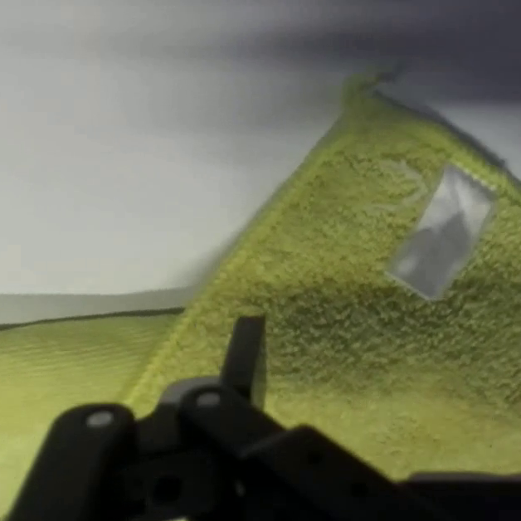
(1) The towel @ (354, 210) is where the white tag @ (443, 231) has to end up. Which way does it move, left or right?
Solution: Left.
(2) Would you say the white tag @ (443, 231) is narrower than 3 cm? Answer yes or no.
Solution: Yes.
